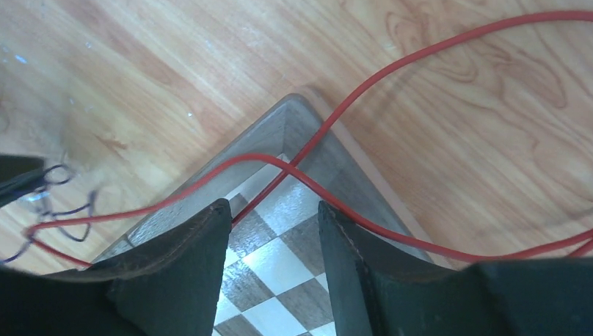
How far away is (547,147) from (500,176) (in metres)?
0.022

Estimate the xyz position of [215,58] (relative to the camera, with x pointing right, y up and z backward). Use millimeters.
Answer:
(-41, 56, -160)

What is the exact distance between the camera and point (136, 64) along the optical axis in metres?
0.172

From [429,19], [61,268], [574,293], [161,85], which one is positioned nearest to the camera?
[574,293]

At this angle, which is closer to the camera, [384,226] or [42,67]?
[384,226]

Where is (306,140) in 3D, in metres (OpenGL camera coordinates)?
(0.004, 0.012, -0.140)

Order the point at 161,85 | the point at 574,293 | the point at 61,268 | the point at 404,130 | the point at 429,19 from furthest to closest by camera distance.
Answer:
the point at 61,268, the point at 161,85, the point at 404,130, the point at 429,19, the point at 574,293

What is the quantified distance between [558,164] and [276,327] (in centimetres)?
17.2

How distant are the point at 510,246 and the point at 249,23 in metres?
0.173

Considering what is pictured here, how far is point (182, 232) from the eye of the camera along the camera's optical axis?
0.322 ft

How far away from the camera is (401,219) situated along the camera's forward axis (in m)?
0.147

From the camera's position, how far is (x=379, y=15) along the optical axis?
135 mm

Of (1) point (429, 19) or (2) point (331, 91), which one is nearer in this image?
(1) point (429, 19)

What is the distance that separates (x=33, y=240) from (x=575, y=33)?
0.376 m

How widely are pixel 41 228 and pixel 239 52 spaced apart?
0.228 meters

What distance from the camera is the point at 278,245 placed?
0.167m

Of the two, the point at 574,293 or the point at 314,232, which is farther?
the point at 314,232

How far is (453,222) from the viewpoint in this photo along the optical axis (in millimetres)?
166

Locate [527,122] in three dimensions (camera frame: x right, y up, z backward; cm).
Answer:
(10.1, 2.0, -13.9)

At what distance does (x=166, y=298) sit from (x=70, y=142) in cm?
18.9

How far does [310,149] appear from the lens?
0.141 meters

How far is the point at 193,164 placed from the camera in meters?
0.190

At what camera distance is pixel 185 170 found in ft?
0.633
